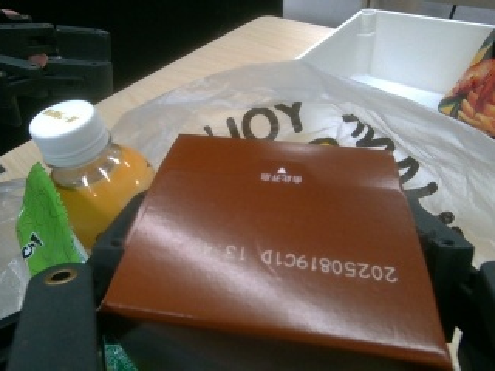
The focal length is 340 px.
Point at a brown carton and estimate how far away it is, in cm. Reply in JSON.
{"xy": [273, 248], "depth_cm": 7.1}
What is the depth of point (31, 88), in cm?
21.0
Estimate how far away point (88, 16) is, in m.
1.11
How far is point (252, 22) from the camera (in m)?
0.63
